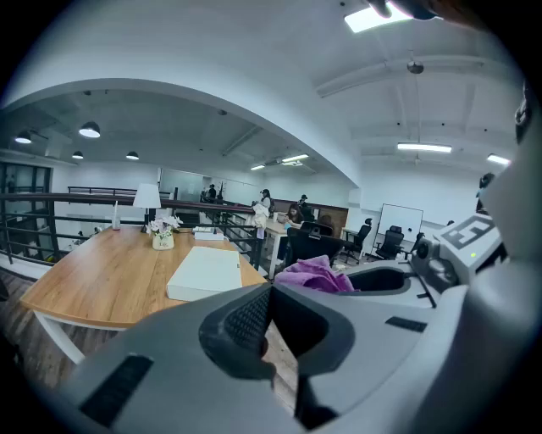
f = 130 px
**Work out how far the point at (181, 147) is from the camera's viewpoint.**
Roughly 438cm

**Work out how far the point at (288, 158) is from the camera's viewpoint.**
Roughly 457cm

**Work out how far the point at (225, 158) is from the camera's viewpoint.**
Roughly 562cm

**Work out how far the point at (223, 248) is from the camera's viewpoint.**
Roughly 83cm

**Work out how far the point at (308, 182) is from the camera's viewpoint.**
Roughly 501cm

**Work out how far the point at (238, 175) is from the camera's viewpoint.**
Roughly 595cm

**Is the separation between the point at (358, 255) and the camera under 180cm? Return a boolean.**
False

